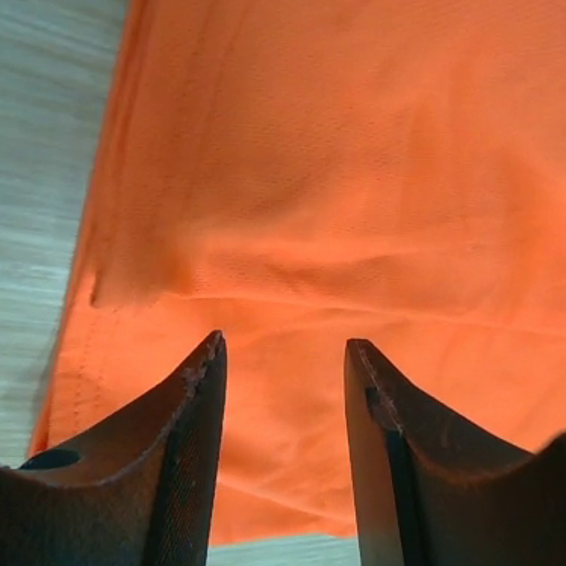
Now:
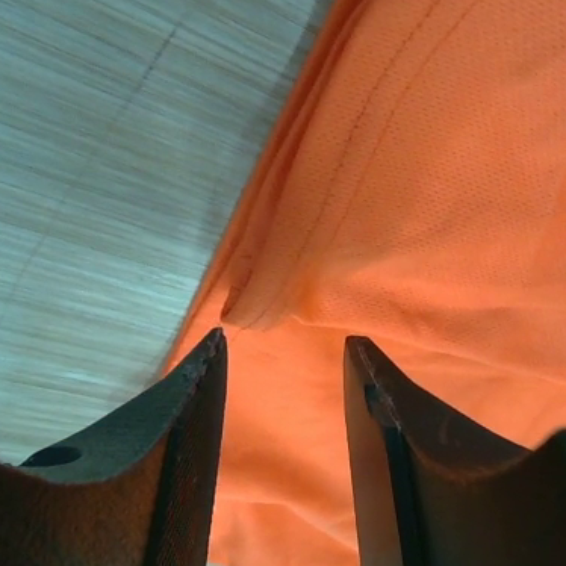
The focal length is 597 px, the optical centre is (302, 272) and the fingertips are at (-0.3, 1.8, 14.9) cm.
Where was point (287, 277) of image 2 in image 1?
[150, 254]
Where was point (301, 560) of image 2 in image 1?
[242, 524]
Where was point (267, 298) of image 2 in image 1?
[132, 278]
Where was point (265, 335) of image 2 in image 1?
[144, 314]
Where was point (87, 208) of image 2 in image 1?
out of view
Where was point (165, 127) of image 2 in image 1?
out of view
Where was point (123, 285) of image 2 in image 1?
out of view
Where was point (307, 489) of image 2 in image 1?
[229, 457]
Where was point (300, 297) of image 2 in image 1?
[170, 272]
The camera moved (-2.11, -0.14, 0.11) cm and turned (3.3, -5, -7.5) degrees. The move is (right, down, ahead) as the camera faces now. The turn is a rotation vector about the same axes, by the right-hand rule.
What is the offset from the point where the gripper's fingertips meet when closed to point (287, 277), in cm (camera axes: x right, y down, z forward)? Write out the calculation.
Match in image 1: (150, 254)
Lens distortion: small
With the camera's turn undone = (150, 254) rotated by (-3.3, 5, 7.5) degrees = (206, 272)
Disparity in x = 206 - 287 = -81 px
Pixels from centre = 206 - 302 = -96 px
Depth = (focal length * move right - pixels from centre * move ahead) / disparity = (597 * (-2.11) - (-96) * 0.11) / (-81) = (-1259.67 - (-10.56)) / (-81) = -1249.11 / (-81) = 15.4 cm
Right of the camera = (x - centre x) * depth / focal length = (287 - 302) * 15.4 / 597 = -0.4 cm
Down from the camera = (y - centre y) * depth / focal length = (277 - 272) * 15.4 / 597 = 0.1 cm
Offset = (right, down, depth) - fingertips = (-0.4, 0.1, 15.4) - (-0.3, 1.8, 14.9) = (-0.1, -1.7, 0.5) cm
Is that point where the fingertips would close? no
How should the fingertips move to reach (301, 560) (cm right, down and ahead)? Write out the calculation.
Match in image 1: (242, 524)
Lens distortion: small
With the camera's turn undone = (242, 524) rotated by (-3.3, 5, 7.5) degrees = (258, 557)
Disparity in x = 258 - 301 = -43 px
Pixels from centre = 258 - 302 = -44 px
Depth = (focal length * move right - pixels from centre * move ahead) / disparity = (597 * (-2.11) - (-44) * 0.11) / (-43) = (-1259.67 - (-4.84)) / (-43) = -1254.83 / (-43) = 29.2 cm
Right of the camera ≈ 0.0 cm
Down from the camera ≈ 14.3 cm
Offset = (right, down, depth) - fingertips = (0.0, 14.3, 29.2) - (-0.3, 1.8, 14.9) = (0.3, 12.5, 14.3) cm
Is that point where the fingertips would close? no
